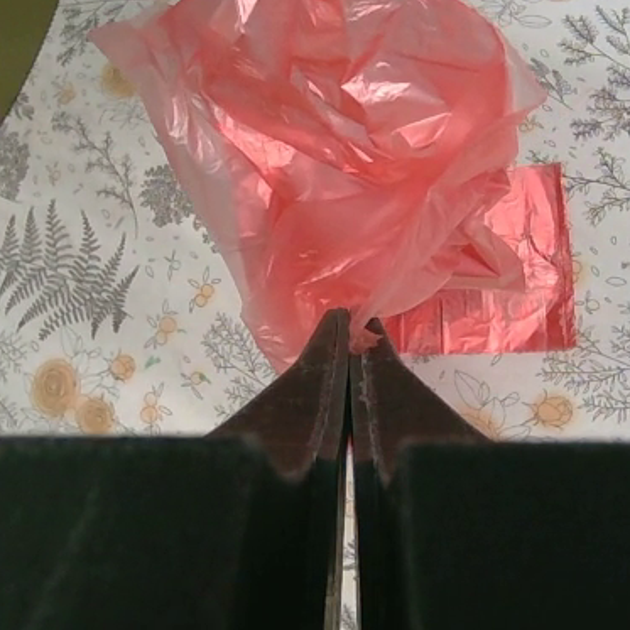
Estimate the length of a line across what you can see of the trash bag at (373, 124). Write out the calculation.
Real size ≈ 7.9 cm
Endpoints: (199, 218), (513, 50)
Apparent size = √((513 − 199)² + (218 − 50)²) = 356 px
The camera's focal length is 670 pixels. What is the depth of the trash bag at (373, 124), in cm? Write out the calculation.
Distance = focal length × real size / apparent size = 670 × 7.9 / 356 = 14.9 cm
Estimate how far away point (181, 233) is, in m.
0.466
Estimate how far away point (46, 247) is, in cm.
49.5
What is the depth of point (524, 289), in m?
0.391
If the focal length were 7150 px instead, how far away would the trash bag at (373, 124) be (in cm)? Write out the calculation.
Distance = focal length × real size / apparent size = 7150 × 7.9 / 356 = 158.7 cm
